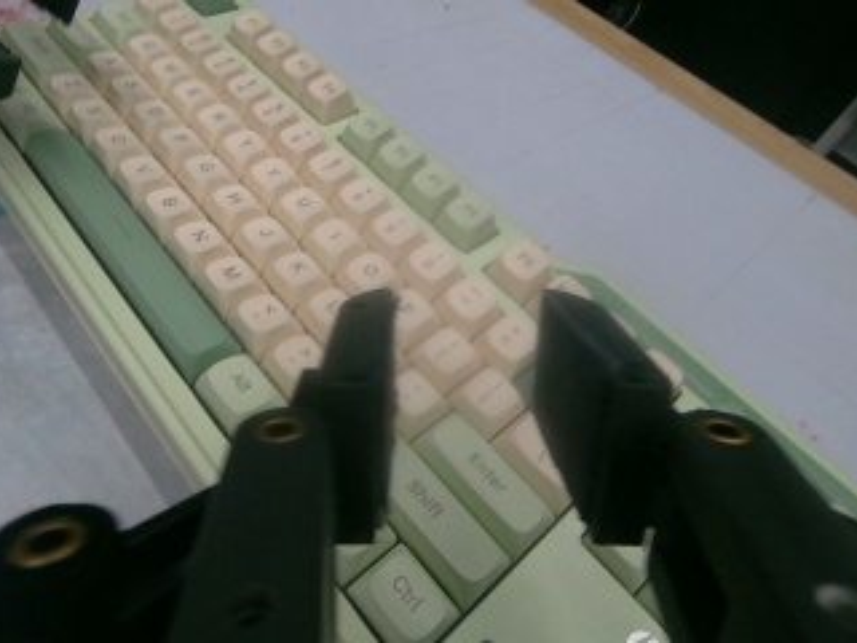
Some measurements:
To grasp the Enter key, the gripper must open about 0.015m.
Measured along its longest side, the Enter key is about 0.039m.
